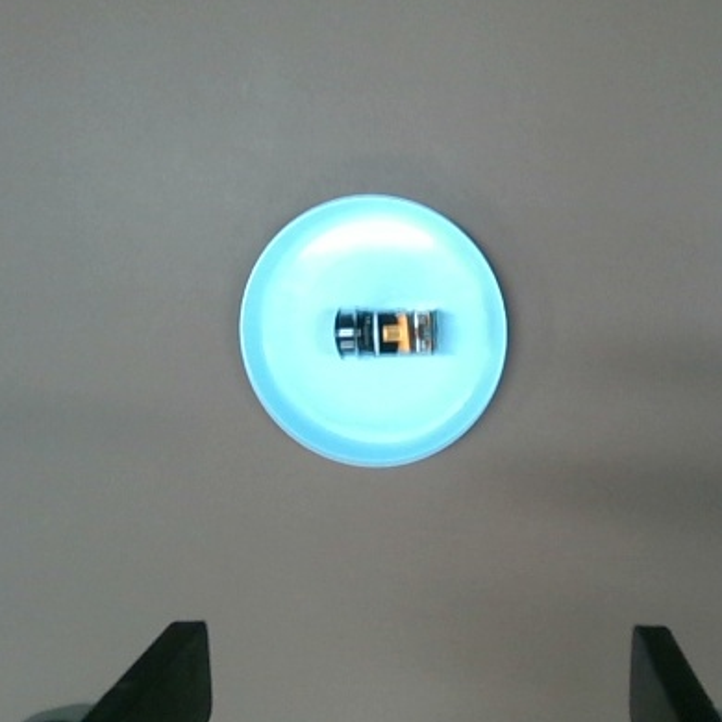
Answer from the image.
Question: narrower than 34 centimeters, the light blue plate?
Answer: Yes

